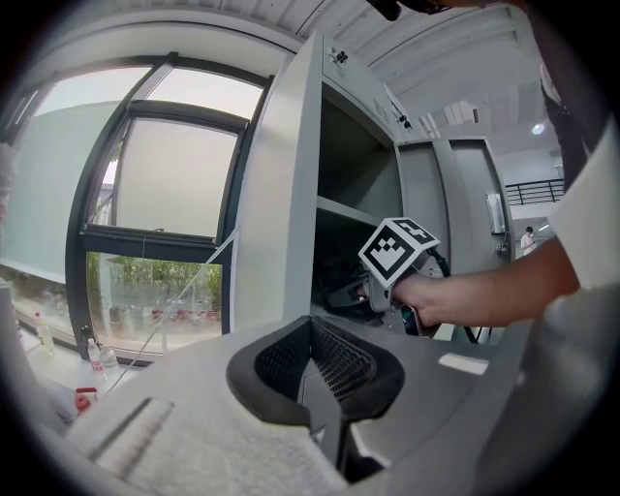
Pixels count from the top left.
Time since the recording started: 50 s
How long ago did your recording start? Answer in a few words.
50 seconds ago
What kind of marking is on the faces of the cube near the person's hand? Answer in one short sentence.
It has black and white blocky, pixel-like patterns.
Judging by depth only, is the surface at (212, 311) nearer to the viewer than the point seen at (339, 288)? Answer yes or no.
No
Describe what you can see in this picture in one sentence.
A fisheye view past a dark textured gripper shows a person's arm holding a device with a patterned cube at an open grey cabinet, beside large dark-framed windows.
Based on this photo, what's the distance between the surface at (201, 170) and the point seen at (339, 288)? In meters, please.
0.97
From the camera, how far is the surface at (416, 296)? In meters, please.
0.16
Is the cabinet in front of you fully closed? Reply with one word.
No
